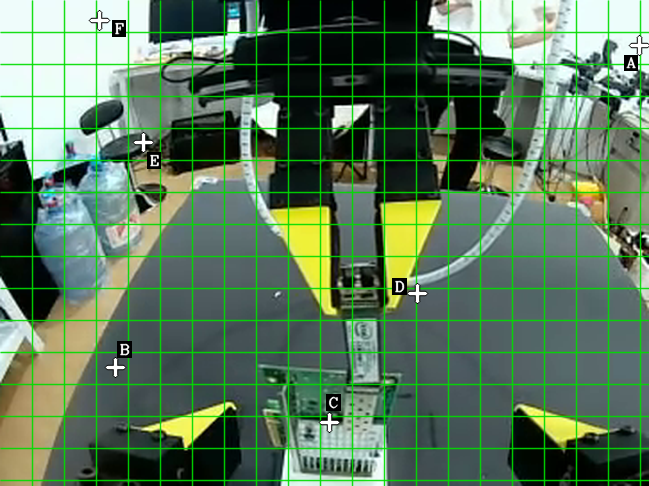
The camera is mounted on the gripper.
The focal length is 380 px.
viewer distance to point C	0.19 metres.
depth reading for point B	0.33 metres.
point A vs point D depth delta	1.46 metres.
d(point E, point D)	1.94 metres.
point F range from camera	1.82 metres.
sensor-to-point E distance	1.87 metres.
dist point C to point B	0.26 metres.
